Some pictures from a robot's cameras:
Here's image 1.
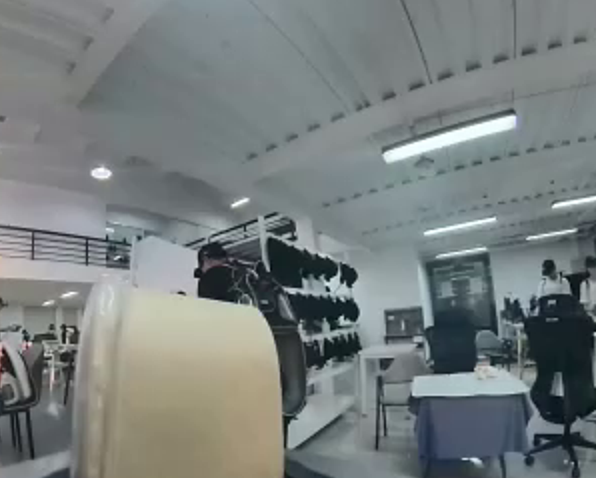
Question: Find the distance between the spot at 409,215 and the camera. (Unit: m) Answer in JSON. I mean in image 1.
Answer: {"value_m": 5.5}

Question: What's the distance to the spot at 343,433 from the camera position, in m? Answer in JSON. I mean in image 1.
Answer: {"value_m": 2.7}

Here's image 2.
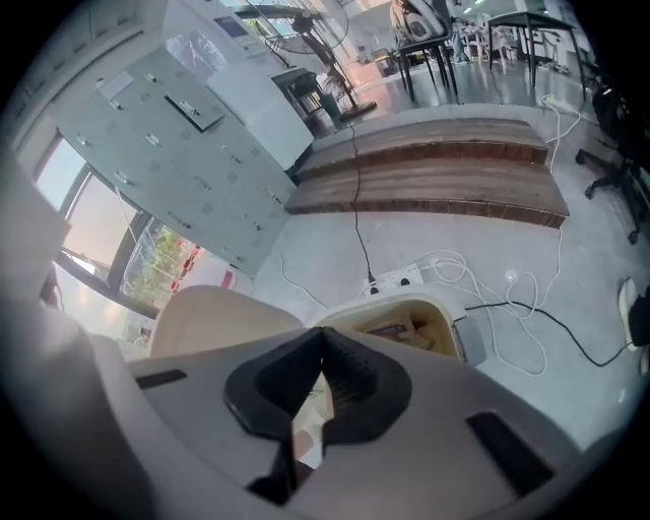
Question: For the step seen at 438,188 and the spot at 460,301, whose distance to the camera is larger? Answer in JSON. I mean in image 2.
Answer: {"value": "step seen at 438,188"}

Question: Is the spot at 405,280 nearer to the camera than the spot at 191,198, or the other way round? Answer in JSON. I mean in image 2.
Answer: {"value": "spot at 405,280"}

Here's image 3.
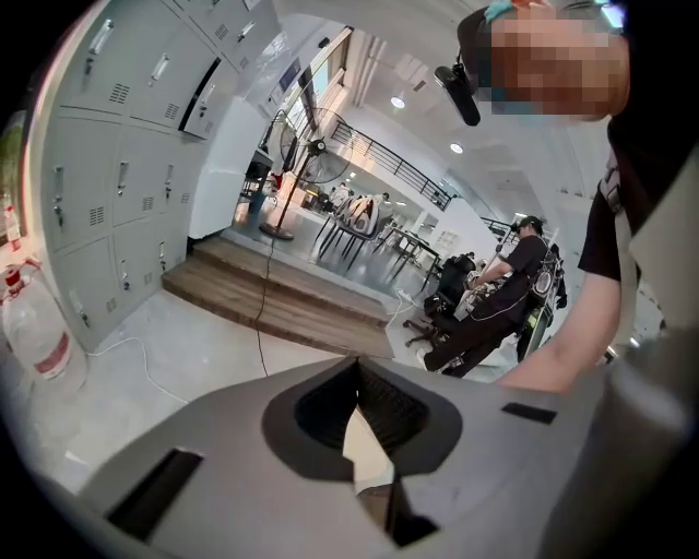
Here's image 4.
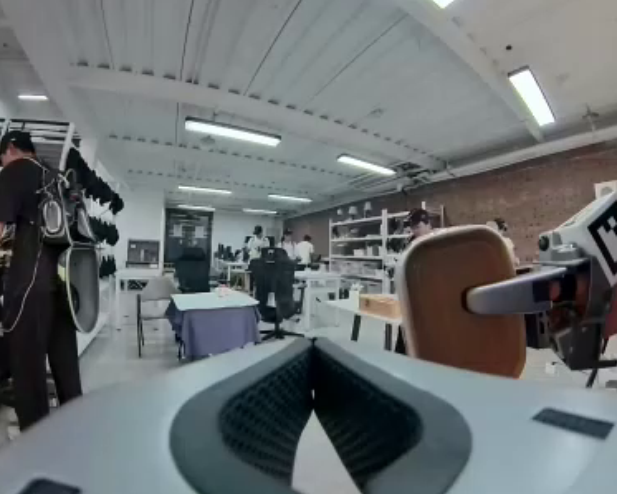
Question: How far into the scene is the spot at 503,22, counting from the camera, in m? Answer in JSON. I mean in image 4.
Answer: {"value_m": 1.2}

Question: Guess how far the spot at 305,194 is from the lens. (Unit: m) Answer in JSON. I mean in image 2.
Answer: {"value_m": 1.2}

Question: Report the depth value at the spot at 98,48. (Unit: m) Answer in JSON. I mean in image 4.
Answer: {"value_m": 1.4}

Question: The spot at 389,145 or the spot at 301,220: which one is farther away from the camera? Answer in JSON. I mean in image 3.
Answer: {"value": "spot at 389,145"}

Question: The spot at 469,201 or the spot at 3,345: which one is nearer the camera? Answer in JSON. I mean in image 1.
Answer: {"value": "spot at 3,345"}

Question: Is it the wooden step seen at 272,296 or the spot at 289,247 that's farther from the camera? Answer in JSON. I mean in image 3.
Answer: {"value": "spot at 289,247"}

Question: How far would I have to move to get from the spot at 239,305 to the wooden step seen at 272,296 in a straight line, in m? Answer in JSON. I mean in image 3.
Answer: {"value_m": 0.3}

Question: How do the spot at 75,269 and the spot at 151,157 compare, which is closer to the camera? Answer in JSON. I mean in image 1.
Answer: {"value": "spot at 151,157"}

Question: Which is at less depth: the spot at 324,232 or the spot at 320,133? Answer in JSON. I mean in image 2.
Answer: {"value": "spot at 324,232"}

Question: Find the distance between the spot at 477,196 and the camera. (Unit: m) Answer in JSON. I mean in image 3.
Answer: {"value_m": 6.1}

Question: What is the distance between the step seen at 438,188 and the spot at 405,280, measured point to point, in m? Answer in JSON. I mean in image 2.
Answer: {"value_m": 0.5}

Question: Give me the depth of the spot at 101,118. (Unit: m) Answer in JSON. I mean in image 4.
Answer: {"value_m": 2.6}

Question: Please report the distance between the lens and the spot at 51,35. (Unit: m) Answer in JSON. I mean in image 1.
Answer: {"value_m": 1.3}

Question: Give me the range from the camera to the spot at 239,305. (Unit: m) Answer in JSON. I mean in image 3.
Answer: {"value_m": 0.9}

